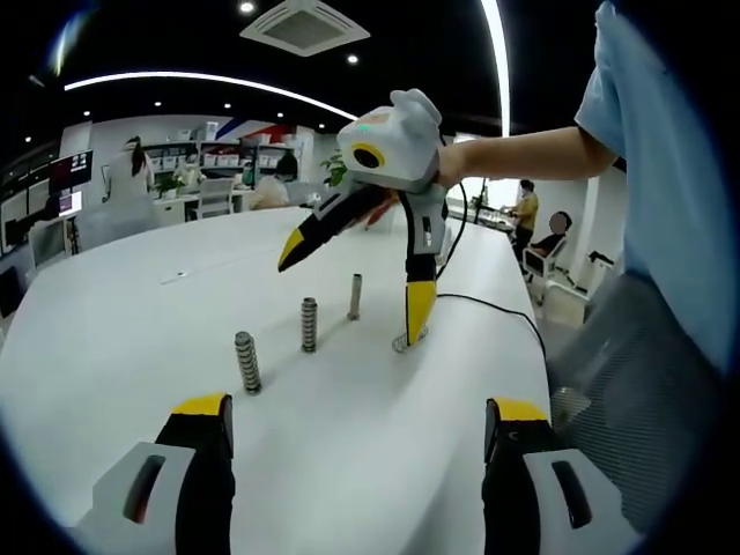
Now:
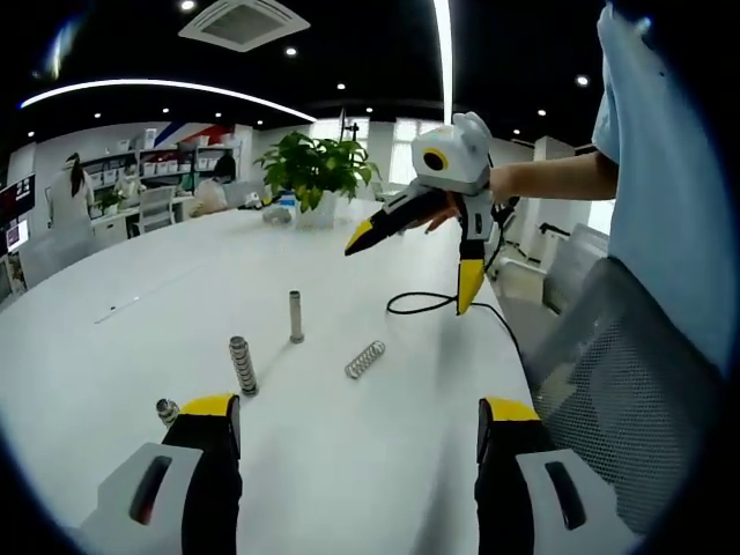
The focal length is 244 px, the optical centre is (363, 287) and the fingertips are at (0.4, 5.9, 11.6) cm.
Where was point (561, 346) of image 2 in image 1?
[581, 353]
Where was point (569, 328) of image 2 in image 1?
[589, 337]
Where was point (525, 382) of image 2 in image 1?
[547, 389]
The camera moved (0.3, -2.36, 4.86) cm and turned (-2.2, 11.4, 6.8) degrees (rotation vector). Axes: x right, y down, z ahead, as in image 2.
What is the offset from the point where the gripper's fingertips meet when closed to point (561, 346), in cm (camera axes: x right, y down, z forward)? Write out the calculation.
Match in image 1: (581, 353)
Lens distortion: too large to triangulate
Depth by eye ≈ 20.3 cm
Right of the camera ≈ 22.4 cm
Down from the camera ≈ 6.6 cm
From the fingertips = (right, down, depth) − fingertips = (22.4, 6.6, 20.3) − (0.4, 5.9, 11.6) = (22.0, 0.7, 8.7) cm
Between the fingers? no
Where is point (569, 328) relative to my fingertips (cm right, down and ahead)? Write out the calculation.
Match in image 1: (589, 337)
Lens distortion: too large to triangulate
Depth by eye ≈ 20.1 cm
Right of the camera ≈ 23.4 cm
Down from the camera ≈ 4.7 cm
From the fingertips = (right, down, depth) − fingertips = (23.4, 4.7, 20.1) − (0.4, 5.9, 11.6) = (23.0, -1.2, 8.5) cm
Between the fingers? no
